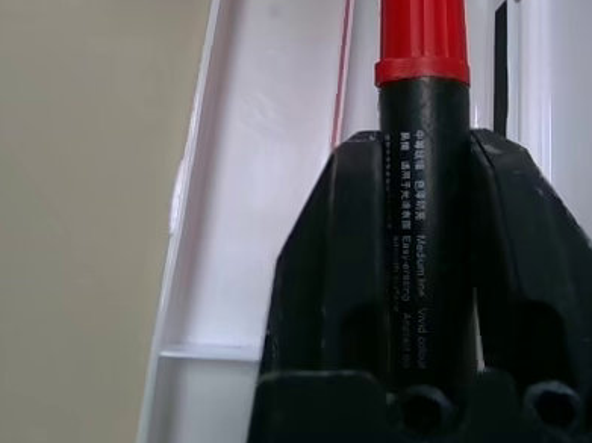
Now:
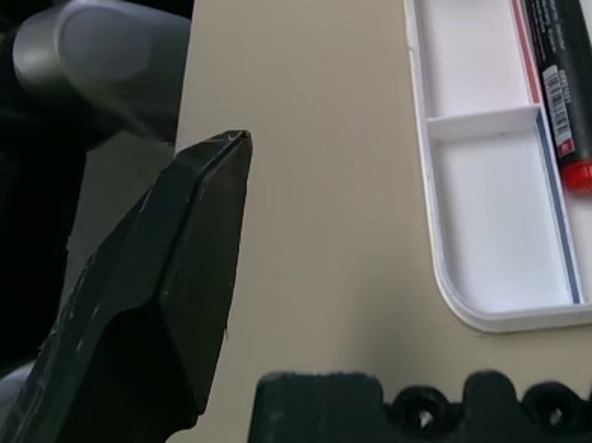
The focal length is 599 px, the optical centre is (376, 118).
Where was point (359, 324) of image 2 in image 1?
out of view
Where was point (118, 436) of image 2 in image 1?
on the gripper
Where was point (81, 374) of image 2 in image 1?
on the gripper
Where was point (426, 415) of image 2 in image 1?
on the gripper
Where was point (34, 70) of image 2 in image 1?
out of view
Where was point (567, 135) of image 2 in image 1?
hidden
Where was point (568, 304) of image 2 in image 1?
out of view
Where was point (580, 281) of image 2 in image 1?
out of view
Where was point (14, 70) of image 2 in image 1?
out of view
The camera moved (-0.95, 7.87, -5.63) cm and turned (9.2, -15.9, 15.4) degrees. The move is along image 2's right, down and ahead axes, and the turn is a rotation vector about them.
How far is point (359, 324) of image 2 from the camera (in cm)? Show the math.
Match in image 1: out of view, so can't triangulate
Depth by eye: about 17.6 cm
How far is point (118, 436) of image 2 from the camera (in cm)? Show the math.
Match in image 1: it moves with the camera, so can't triangulate
Depth by eye: about 7.2 cm
